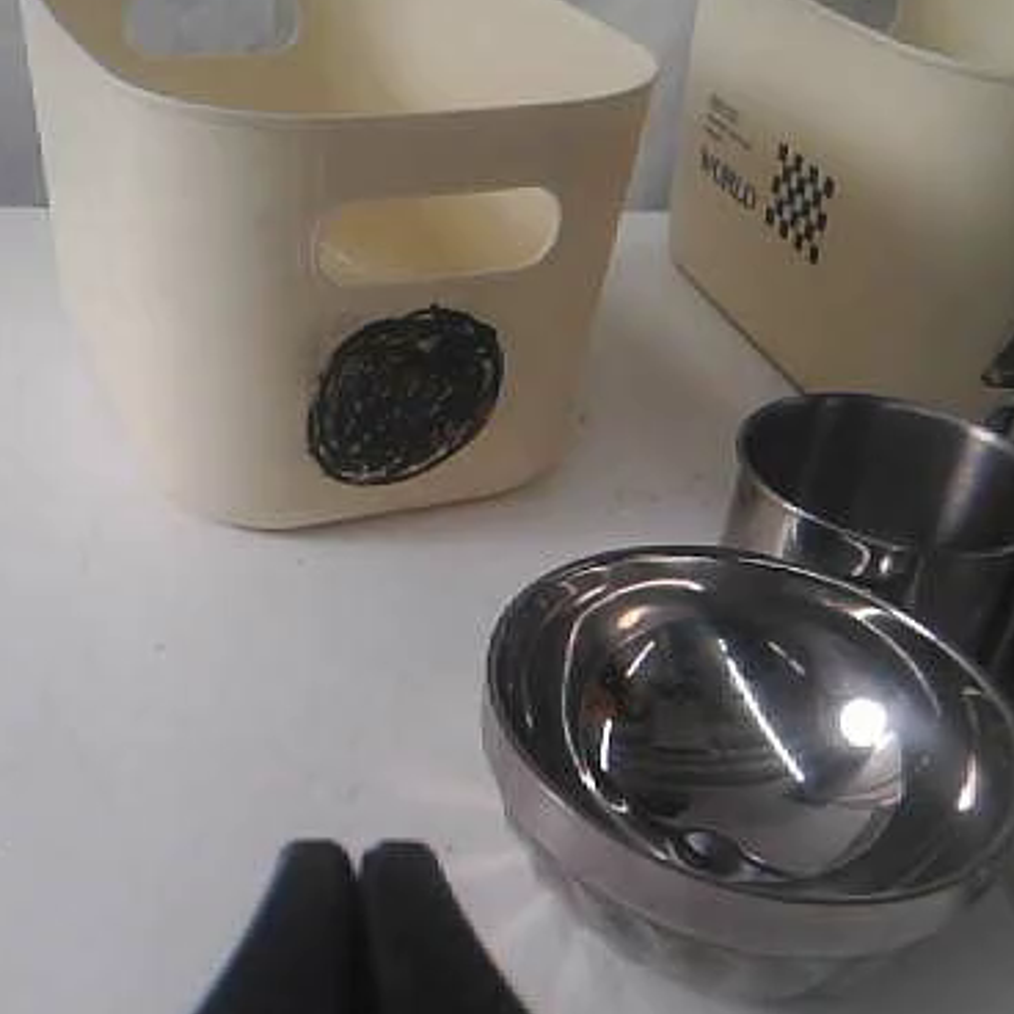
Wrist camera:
open gripper how much for the steel bowl?

11.3 centimeters

I'd like the distance from the camera to the steel bowl.

31.1 centimeters

